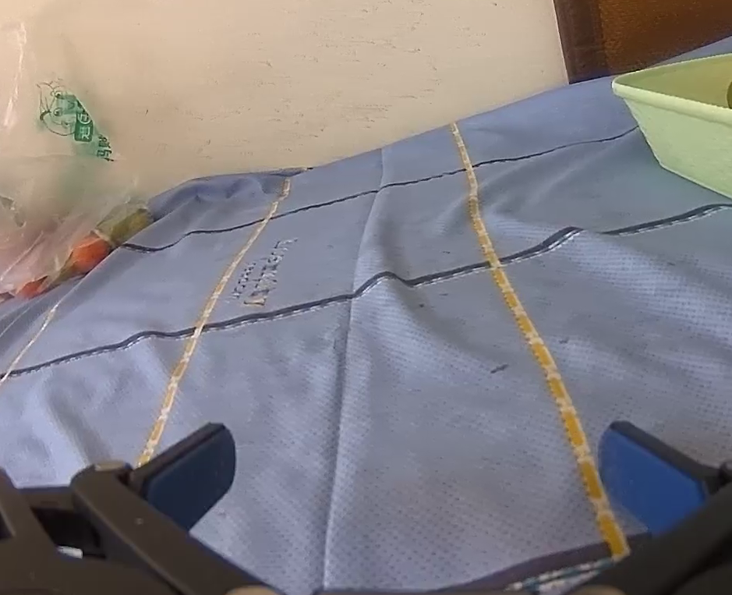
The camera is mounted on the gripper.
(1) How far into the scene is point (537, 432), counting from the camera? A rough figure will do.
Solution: Point (537, 432) sits about 0.16 meters away.
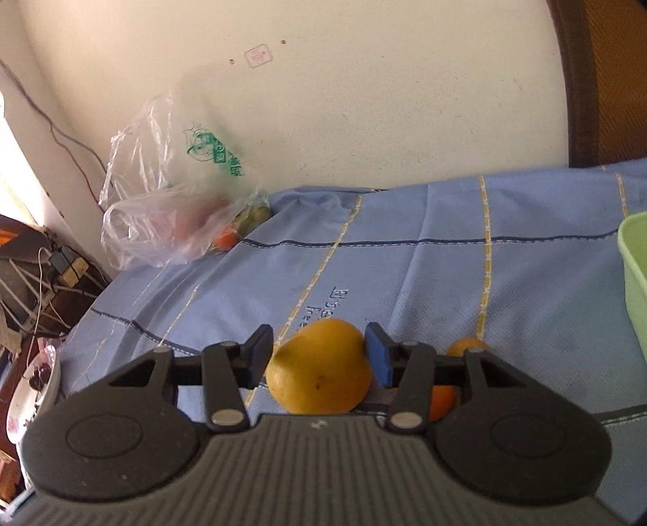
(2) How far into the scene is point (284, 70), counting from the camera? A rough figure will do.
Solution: Point (284, 70) sits about 0.29 meters away.
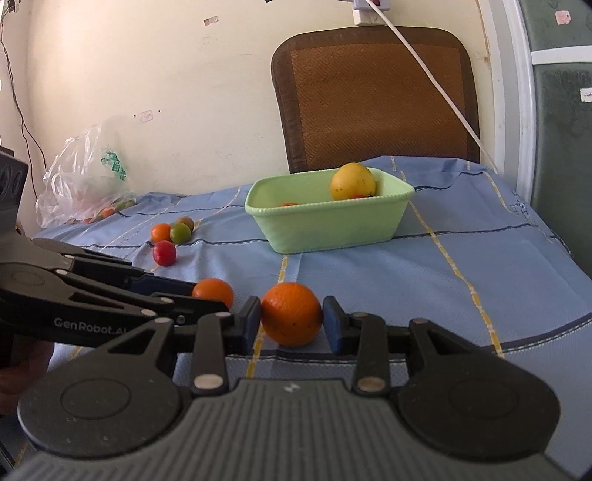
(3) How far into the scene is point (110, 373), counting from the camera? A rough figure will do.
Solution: Point (110, 373) sits about 0.05 meters away.
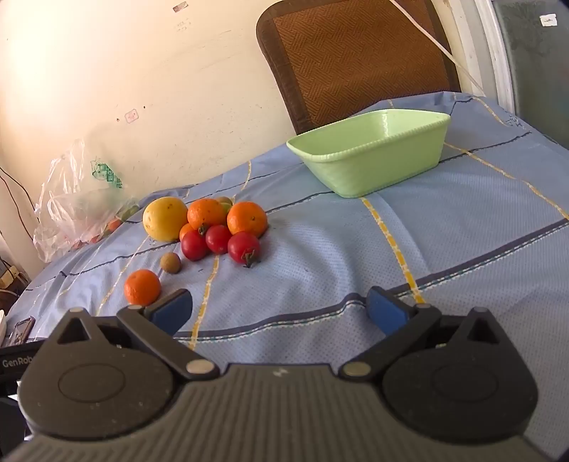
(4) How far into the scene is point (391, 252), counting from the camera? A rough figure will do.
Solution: Point (391, 252) sits about 0.17 meters away.
